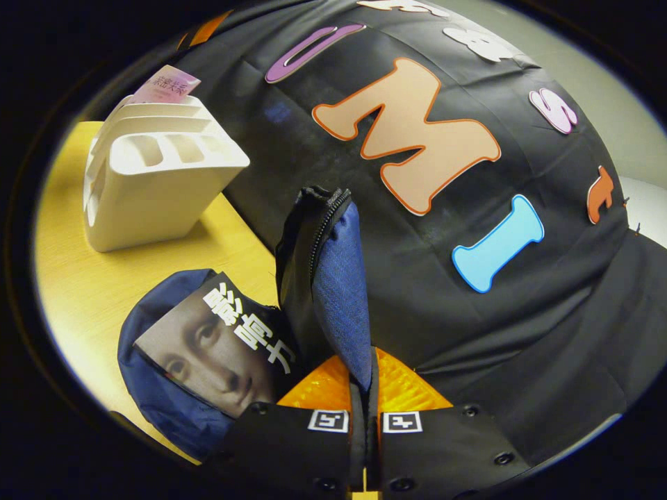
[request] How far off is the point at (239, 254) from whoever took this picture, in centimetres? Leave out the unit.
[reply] 47
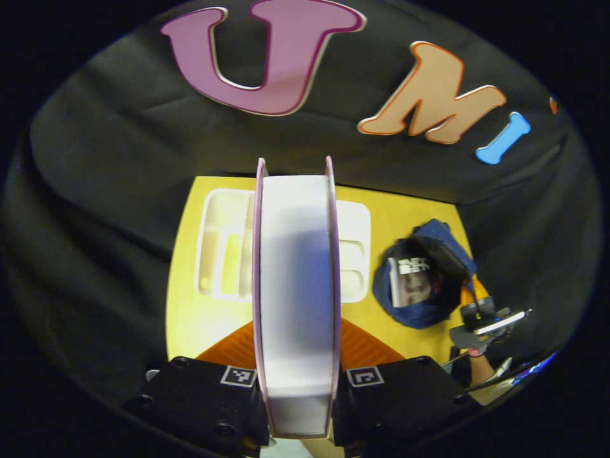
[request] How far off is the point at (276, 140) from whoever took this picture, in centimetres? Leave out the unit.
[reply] 41
